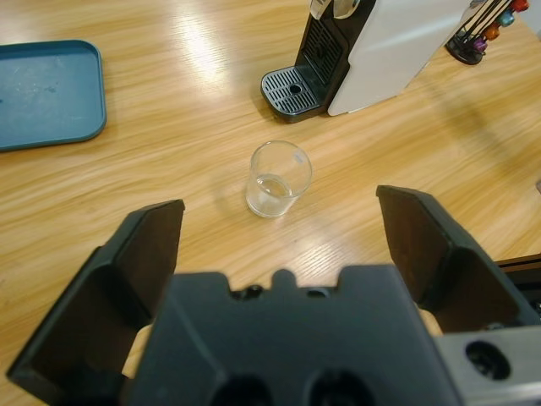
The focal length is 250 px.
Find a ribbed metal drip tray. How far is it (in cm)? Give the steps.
Location: (284, 88)
Endpoints: (273, 72), (301, 113)
Size in the image = sqrt((301 - 273)**2 + (113 - 72)**2) = 50 px
Actual size ~ 8.1 cm
Distance = focal length * actual size / size in the image = 250 * 8.1 / 50 = 40.5 cm
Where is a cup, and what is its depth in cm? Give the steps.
Location: (281, 167)
Endpoints: (273, 216), (285, 141)
Size in the image = sqrt((285 - 273)**2 + (216 - 141)**2) = 76 px
Actual size ~ 9.6 cm
Distance = focal length * actual size / size in the image = 250 * 9.6 / 76 = 31.6 cm
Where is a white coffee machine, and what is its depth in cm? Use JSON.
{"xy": [365, 48], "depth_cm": 30.2}
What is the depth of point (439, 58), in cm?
54.1
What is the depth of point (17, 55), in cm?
33.0
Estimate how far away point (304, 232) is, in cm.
34.9
